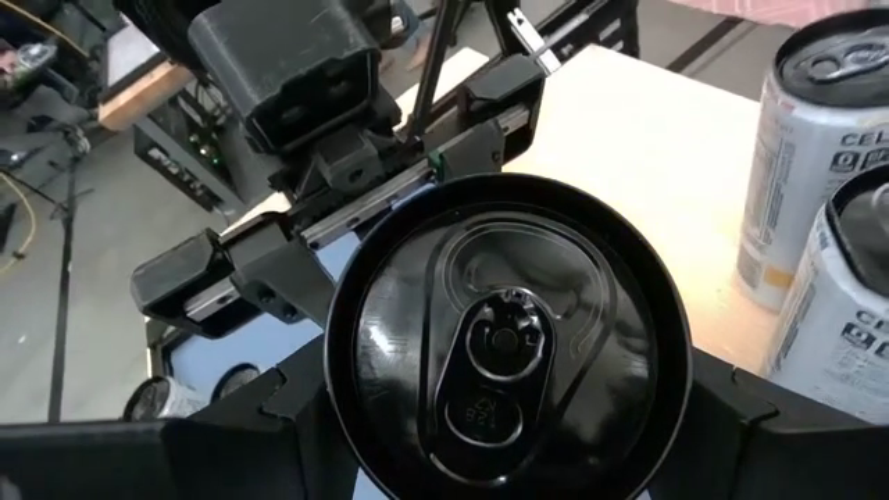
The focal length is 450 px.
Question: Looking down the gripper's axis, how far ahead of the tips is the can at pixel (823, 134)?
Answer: The can at pixel (823, 134): 8.0 centimetres.

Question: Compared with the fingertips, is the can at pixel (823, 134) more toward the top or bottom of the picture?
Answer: The can at pixel (823, 134) is nearer the top of the picture than the fingertips.

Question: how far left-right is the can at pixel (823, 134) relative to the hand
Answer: It comes to 13.3 centimetres right.

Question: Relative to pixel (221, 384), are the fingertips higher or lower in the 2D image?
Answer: In the 2D image, the fingertips appear higher than pixel (221, 384).

